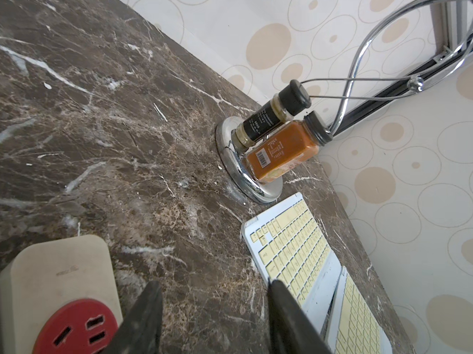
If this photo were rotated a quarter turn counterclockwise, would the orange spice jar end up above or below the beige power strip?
above
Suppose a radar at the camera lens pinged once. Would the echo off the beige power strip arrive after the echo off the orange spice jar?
no
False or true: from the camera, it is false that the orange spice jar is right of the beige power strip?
false
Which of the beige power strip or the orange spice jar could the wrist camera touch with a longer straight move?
the orange spice jar
